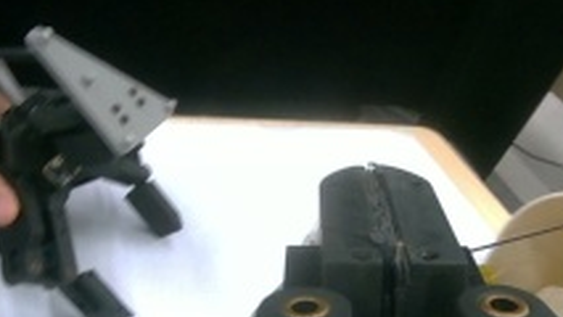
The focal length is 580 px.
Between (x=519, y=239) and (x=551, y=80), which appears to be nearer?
(x=519, y=239)

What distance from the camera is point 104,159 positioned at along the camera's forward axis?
0.322 meters

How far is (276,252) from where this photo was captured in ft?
1.411

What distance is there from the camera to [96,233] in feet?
1.308

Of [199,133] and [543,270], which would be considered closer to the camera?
[543,270]

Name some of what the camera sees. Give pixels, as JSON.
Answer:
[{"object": "thin string", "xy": [545, 228]}]

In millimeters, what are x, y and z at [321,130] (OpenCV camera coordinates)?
(41, -28, 587)

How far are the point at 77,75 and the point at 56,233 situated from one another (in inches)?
3.45

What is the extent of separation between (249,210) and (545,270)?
0.818ft

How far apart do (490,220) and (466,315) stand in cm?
51.1

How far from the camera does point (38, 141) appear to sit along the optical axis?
12.31 inches

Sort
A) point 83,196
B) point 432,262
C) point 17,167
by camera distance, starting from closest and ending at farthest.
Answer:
1. point 432,262
2. point 17,167
3. point 83,196

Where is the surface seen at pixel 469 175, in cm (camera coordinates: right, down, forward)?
(20.1, 1.9, 60.2)

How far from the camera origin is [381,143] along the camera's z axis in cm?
60.0

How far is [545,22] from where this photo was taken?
1.238 metres

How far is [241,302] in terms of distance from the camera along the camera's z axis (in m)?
0.383

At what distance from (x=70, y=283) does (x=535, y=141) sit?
2.182 meters

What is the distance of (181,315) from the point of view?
0.362m
